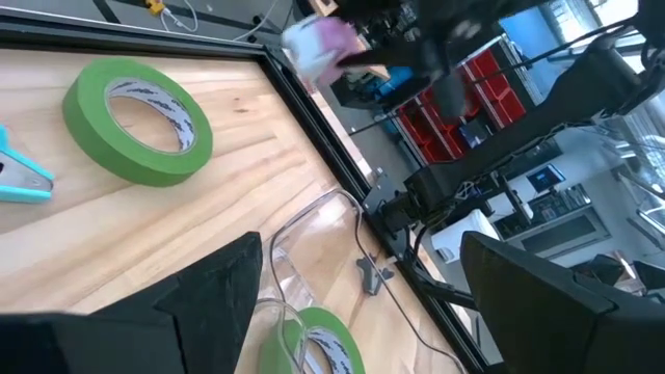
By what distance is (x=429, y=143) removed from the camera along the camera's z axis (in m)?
4.518

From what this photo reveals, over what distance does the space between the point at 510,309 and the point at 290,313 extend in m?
0.288

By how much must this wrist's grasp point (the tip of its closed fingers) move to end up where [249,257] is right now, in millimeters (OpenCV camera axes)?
(-34, -1, -16)

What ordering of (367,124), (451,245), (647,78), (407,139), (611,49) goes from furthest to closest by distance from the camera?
(407,139), (367,124), (451,245), (611,49), (647,78)

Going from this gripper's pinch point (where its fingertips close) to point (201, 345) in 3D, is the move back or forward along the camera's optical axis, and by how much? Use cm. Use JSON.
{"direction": "back", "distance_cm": 4.1}

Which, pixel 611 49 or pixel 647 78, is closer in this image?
pixel 647 78

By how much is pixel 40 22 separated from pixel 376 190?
1.706 ft

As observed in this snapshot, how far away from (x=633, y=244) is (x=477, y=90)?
272.9 cm

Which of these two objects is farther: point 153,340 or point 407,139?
point 407,139

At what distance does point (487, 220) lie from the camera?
142.22 inches

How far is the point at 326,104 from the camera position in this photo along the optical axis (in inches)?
29.11

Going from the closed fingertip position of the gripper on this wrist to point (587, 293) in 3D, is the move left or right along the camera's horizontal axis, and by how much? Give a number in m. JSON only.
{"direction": "right", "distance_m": 0.039}

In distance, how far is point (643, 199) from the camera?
4.009 m

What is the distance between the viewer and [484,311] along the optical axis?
93 millimetres

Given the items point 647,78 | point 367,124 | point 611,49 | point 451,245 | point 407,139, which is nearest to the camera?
point 647,78

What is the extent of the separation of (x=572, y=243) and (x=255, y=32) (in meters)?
4.480

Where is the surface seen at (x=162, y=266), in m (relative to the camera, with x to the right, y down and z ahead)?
(-0.137, 0.061, 0.266)

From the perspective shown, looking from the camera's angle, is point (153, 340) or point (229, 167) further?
point (229, 167)

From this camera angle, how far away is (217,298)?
7.5cm

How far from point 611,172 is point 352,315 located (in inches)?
194.35

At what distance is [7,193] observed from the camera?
0.653 feet

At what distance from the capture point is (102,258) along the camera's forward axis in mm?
234

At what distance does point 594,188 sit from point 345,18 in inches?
196.91

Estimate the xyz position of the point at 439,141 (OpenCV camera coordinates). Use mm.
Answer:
(1381, -644, 4477)

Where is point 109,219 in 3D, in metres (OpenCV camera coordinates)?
(-0.169, 0.022, 0.250)

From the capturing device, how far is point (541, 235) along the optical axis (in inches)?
171.21

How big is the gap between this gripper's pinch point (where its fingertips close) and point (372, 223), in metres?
0.482
